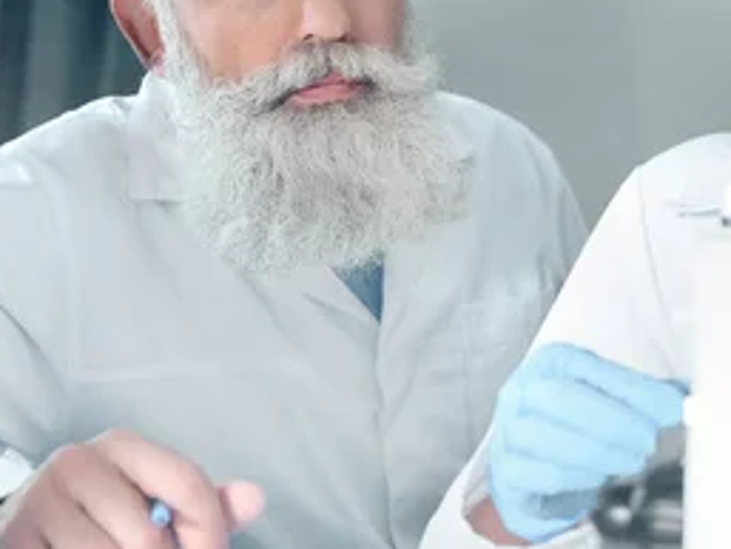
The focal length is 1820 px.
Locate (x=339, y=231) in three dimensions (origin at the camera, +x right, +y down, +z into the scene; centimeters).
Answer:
(-2, -3, 141)

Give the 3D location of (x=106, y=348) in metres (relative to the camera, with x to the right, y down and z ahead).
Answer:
(-0.20, 0.06, 1.38)

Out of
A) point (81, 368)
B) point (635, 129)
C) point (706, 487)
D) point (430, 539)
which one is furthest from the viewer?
point (635, 129)

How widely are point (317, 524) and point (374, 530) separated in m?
0.04

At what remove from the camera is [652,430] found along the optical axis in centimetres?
77

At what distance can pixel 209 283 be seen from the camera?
1416 millimetres

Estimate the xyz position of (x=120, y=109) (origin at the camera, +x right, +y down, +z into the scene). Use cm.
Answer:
(-21, -14, 153)

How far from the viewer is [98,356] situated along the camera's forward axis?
4.51ft

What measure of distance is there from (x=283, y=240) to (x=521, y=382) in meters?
0.56

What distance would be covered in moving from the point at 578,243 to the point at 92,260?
0.43 metres

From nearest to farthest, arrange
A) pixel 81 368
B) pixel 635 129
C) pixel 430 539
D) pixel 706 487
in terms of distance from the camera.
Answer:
1. pixel 706 487
2. pixel 430 539
3. pixel 81 368
4. pixel 635 129

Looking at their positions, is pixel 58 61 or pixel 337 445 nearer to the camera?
pixel 337 445

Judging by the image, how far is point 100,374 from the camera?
4.50 feet

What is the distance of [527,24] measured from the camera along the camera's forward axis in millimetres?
2607

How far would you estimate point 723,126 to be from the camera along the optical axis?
2450 mm

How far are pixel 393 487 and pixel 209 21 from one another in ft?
1.26

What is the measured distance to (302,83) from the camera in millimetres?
1405

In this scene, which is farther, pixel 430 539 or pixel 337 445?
pixel 337 445

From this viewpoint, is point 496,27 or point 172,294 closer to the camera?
point 172,294

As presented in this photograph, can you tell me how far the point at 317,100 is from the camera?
4.63 ft

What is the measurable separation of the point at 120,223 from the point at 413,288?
233 millimetres

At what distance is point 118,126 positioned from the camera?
1488 mm

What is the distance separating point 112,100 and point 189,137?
5.6 inches
